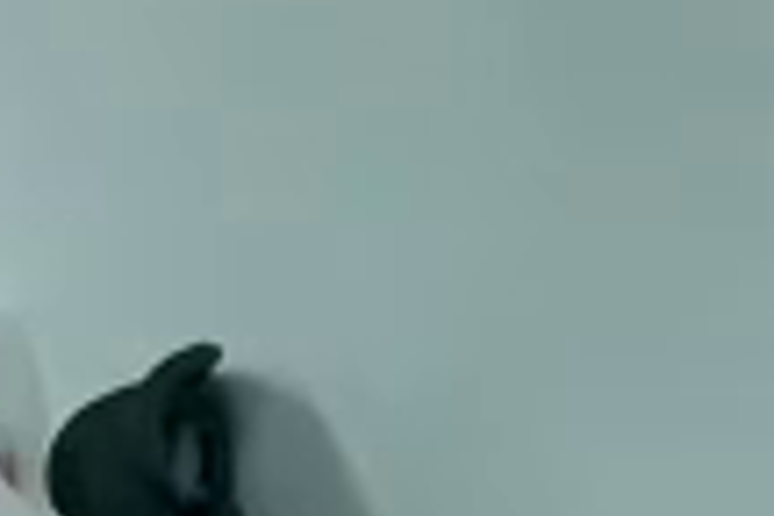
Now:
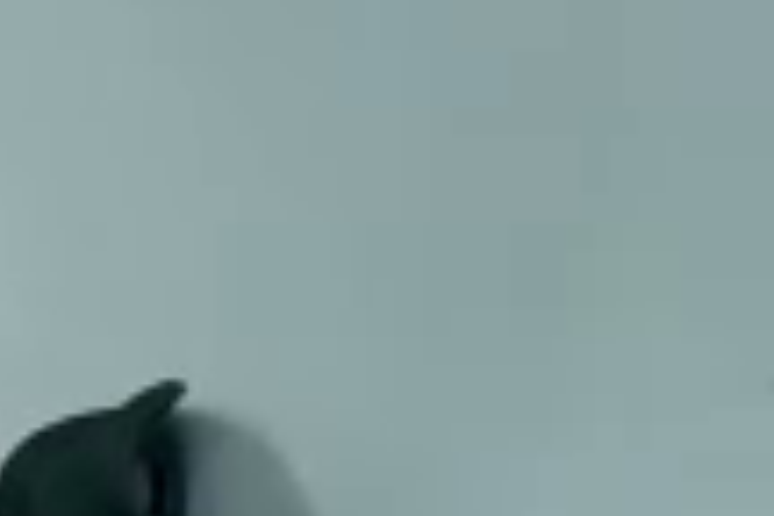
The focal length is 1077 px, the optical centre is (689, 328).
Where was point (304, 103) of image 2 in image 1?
[326, 53]
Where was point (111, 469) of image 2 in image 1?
[141, 438]
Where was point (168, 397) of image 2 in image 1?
[202, 362]
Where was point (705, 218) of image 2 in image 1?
[728, 139]
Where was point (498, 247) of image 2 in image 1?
[518, 186]
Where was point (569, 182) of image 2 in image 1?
[587, 111]
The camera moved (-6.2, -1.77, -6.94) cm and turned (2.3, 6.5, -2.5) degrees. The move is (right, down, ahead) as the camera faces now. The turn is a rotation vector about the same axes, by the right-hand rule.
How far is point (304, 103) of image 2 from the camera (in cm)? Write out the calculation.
Match in image 1: (326, 53)
Lens distortion: too large to triangulate
Depth ≈ 98.0 cm
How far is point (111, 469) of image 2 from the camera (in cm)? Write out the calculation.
Match in image 1: (141, 438)
Lens distortion: too large to triangulate
Depth ≈ 88.9 cm
